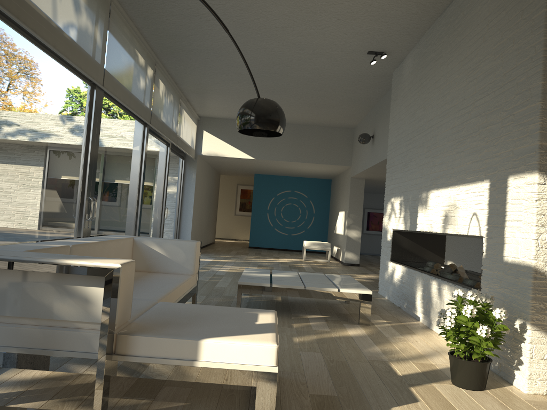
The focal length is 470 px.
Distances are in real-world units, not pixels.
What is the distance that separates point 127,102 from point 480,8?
3.85 meters

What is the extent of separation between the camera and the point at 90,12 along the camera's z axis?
4324mm

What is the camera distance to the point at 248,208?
17752 millimetres

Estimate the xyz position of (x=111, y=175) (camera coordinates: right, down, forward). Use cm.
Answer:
(-185, -27, 542)

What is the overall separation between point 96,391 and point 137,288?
126 cm

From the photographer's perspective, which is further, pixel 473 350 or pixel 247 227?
pixel 247 227

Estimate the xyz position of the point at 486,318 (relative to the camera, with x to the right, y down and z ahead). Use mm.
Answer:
(1268, 714, 2814)

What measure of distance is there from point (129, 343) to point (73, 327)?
0.80 feet

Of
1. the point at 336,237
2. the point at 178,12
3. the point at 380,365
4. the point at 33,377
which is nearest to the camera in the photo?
the point at 33,377

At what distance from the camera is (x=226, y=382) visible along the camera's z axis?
196 centimetres

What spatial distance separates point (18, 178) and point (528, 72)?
11.6 ft

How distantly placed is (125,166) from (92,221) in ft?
3.80

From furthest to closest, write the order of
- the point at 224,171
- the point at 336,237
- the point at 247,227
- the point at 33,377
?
the point at 247,227, the point at 224,171, the point at 336,237, the point at 33,377

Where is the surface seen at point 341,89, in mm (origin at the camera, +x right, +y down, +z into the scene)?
(1091, -1755, 7587)

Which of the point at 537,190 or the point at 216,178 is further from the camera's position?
the point at 216,178

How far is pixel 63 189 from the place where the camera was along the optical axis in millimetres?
4214

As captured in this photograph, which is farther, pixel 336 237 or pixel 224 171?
pixel 224 171

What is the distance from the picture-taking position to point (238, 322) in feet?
7.67

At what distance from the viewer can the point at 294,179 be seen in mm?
13952

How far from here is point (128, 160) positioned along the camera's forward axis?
19.7 feet

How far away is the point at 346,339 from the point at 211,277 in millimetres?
3414

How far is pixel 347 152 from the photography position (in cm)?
1053

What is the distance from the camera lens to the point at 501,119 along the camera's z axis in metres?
3.26
